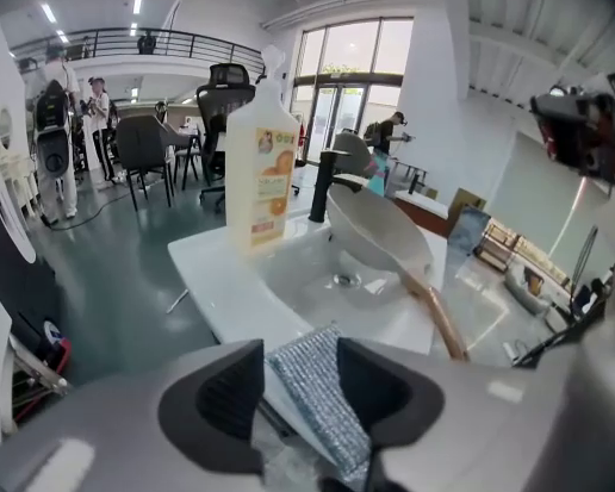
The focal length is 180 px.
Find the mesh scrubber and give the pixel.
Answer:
(323, 411)

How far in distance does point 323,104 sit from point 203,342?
5.838 metres

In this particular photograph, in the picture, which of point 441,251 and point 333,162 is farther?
point 441,251

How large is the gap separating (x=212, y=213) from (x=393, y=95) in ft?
15.034

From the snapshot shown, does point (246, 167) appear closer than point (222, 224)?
Yes

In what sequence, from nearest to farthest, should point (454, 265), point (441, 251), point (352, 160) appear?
1. point (441, 251)
2. point (352, 160)
3. point (454, 265)

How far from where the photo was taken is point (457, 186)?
2.900 m

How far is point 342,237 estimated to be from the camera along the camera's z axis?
14.39 inches

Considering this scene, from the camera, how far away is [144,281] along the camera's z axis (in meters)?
0.768

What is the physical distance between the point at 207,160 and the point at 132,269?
1.025m

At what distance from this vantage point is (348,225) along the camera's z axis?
1.107ft

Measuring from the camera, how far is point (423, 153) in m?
3.105

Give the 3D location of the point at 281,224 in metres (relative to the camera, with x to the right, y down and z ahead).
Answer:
(-0.046, -0.039, 0.319)

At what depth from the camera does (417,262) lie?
1.333 ft

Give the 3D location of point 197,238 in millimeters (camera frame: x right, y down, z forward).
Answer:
(-205, -14, 301)

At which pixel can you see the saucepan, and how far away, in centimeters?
[378, 228], 54.5 centimeters

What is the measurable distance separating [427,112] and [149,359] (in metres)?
4.928

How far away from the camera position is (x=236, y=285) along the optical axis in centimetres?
23.7

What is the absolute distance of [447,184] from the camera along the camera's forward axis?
3.008 metres
